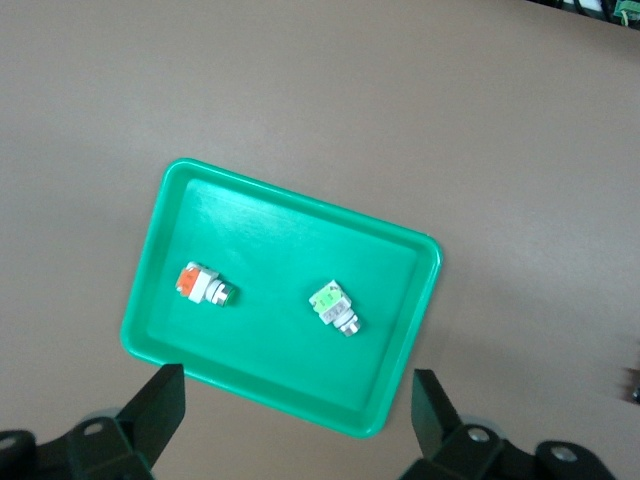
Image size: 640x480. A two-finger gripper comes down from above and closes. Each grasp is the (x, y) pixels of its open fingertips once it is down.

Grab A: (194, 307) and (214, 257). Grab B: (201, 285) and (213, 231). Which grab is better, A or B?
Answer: A

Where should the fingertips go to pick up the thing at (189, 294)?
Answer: [[200, 305], [219, 264]]

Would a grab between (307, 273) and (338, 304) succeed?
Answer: No

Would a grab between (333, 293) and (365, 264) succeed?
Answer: No

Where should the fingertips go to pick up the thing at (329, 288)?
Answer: [[319, 322], [357, 292]]

